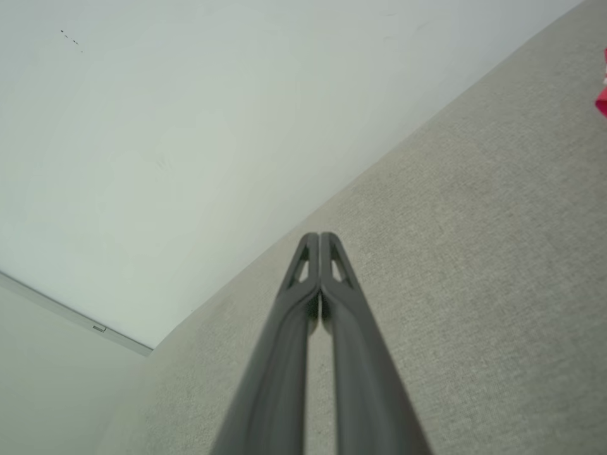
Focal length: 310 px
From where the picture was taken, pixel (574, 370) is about 14 centimetres away.
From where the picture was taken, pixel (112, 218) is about 79 centimetres away.
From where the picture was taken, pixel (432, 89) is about 55 centimetres away.
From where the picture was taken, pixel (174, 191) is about 73 centimetres away.
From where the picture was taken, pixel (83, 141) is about 68 centimetres away.
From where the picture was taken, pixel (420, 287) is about 23 centimetres away.
